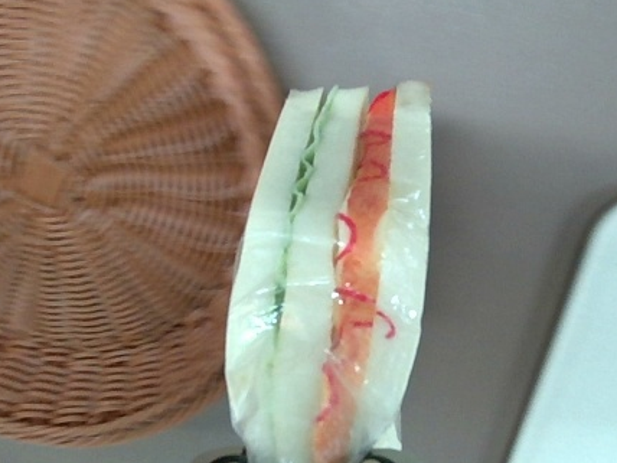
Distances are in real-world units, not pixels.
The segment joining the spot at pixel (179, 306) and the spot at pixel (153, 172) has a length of 0.079 m.
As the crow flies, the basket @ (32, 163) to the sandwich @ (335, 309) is 0.256 m.
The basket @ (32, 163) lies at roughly 0.320 m from the camera.
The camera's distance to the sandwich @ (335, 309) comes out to 0.124 m.
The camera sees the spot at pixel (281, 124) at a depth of 0.160 m.
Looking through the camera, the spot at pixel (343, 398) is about 0.119 m away.
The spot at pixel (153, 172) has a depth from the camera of 0.309 m.
